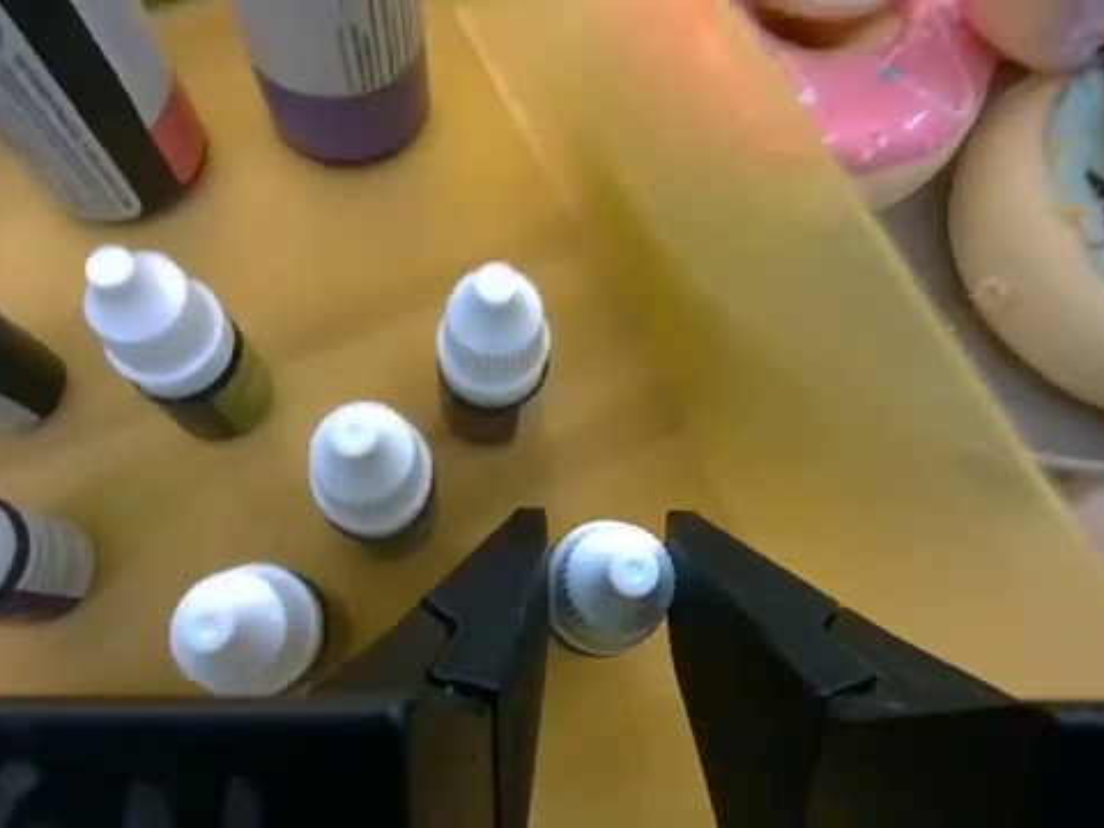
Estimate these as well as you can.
Is the small bottle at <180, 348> more than 4cm in width? -> No.
If the white cap at <251, 617> had to go to where the small bottle at <180, 348> is, what would the move be in the camera's left/right, up/down and forward/back directions? Measure in centimetres. -> Left: 1.7cm / up: 3.5cm / forward: 1.6cm.
